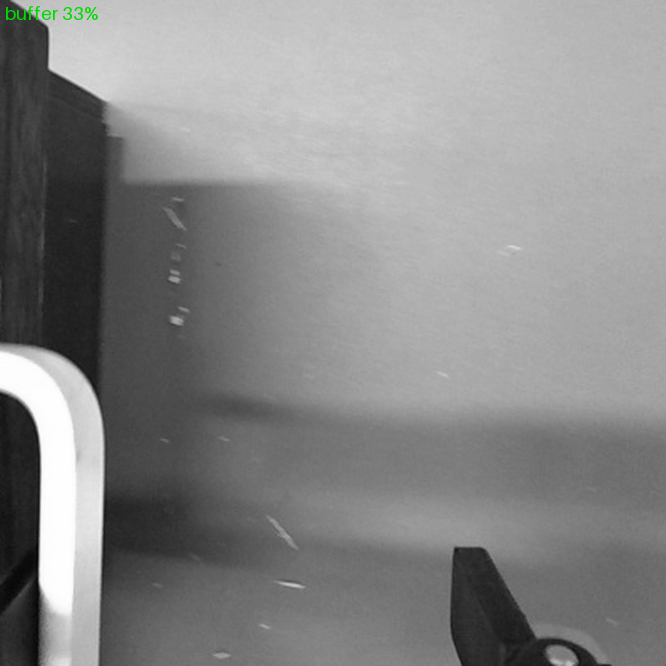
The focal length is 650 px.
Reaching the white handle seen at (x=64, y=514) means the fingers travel 37 mm left, 27 mm up and 35 mm back.
